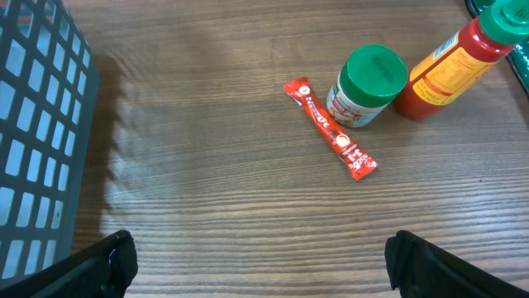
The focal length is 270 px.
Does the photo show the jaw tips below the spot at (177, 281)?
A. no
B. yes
A
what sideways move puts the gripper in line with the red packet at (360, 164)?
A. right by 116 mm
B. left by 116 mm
A
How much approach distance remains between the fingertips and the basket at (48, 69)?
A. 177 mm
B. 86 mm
A
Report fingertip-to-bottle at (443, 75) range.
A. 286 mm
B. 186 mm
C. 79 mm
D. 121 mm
A
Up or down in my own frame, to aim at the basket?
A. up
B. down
A
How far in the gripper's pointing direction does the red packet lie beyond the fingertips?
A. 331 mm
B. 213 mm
B
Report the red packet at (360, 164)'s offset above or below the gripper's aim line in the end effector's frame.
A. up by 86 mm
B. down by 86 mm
B
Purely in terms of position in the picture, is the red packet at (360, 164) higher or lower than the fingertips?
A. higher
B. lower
A
